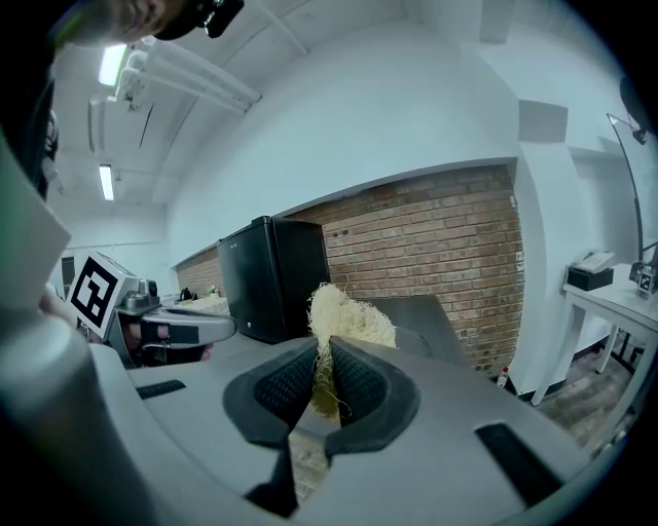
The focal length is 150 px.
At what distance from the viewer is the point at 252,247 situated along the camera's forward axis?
531mm

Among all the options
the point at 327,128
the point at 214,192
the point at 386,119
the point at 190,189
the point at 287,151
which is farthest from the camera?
the point at 190,189

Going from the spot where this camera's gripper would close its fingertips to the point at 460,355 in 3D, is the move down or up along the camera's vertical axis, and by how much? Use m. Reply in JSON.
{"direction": "down", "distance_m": 0.200}

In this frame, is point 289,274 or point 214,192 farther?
point 214,192

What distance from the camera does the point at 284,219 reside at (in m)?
0.575

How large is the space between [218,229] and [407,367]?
1.862 m

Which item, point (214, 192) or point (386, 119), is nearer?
point (386, 119)

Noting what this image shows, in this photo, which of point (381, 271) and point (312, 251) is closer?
point (312, 251)

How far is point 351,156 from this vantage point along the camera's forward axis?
77.7 cm

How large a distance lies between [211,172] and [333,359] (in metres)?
2.293

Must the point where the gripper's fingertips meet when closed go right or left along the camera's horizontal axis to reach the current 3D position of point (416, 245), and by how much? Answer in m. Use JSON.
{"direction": "right", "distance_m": 0.509}

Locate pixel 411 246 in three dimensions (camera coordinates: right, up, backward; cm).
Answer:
(47.7, 7.7, -81.3)

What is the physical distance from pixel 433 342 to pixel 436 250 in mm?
552

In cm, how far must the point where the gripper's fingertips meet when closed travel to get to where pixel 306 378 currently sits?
3.3

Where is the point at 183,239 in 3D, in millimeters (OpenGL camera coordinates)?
(-2441, 334, -2061)

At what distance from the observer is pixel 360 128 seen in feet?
2.395

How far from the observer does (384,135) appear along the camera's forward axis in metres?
0.682

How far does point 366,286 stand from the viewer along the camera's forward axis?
37.42 inches

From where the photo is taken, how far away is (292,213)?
42.55 inches

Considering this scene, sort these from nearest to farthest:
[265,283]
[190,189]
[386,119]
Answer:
1. [265,283]
2. [386,119]
3. [190,189]

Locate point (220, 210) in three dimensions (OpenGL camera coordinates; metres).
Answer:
(-1.121, 0.520, -1.400)

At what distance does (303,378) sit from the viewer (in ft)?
0.282

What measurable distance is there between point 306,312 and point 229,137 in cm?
200.2

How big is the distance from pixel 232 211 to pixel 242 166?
42.2 centimetres

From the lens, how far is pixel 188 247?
6.377 feet

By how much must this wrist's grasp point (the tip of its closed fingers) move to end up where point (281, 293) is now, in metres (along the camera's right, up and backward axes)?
(-0.153, -0.064, -0.411)

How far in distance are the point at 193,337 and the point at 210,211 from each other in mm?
1958
